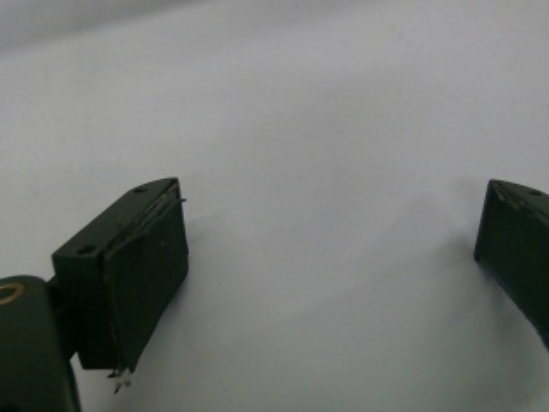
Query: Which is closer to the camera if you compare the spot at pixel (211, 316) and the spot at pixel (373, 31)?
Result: spot at pixel (211, 316)
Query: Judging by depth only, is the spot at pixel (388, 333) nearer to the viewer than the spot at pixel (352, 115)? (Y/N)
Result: Y
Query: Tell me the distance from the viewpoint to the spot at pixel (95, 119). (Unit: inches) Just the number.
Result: 5.3
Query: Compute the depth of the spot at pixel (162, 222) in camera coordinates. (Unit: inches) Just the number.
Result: 3.3
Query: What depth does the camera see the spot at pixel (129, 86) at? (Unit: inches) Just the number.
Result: 5.5
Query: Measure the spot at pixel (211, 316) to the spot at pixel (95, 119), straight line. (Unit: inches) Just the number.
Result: 3.2
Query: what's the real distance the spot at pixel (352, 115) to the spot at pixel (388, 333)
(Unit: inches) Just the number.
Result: 2.8
